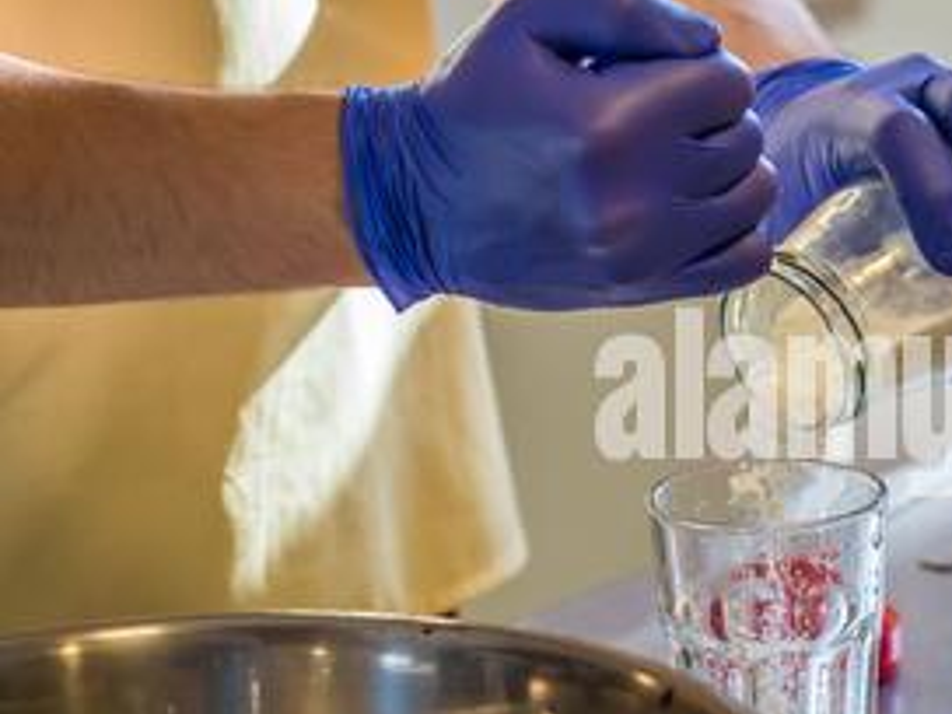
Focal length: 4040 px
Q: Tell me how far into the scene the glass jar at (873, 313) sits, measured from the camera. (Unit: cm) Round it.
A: It's 138 cm away.
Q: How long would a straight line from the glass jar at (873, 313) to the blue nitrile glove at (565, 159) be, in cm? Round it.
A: Roughly 16 cm in a straight line.
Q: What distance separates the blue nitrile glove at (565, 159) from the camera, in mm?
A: Roughly 1260 mm from the viewpoint.
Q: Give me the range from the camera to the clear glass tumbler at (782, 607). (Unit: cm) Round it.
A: 135 cm, roughly.
